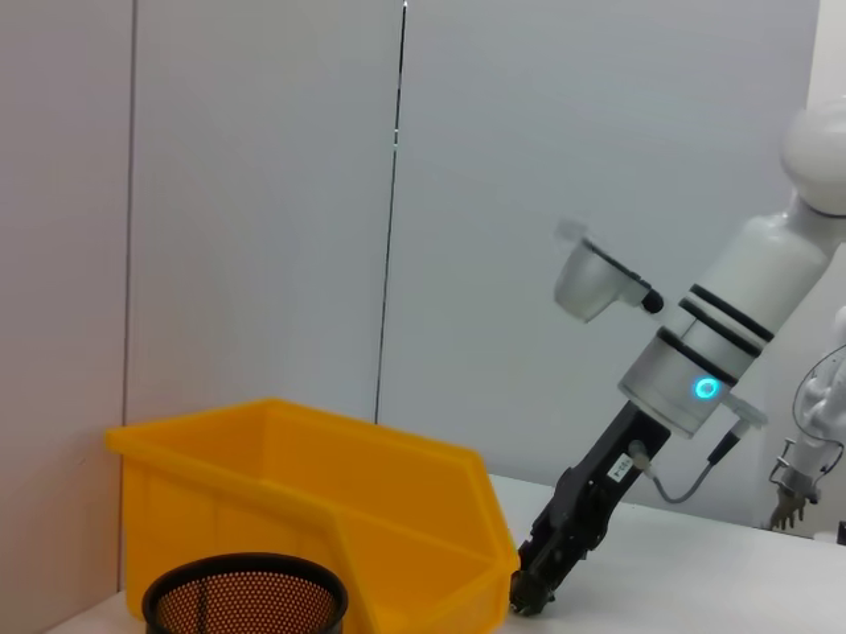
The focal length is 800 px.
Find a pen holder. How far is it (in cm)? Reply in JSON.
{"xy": [245, 602], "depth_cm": 37.3}
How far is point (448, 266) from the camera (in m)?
0.87
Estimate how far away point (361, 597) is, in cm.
38.4
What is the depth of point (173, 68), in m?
0.54
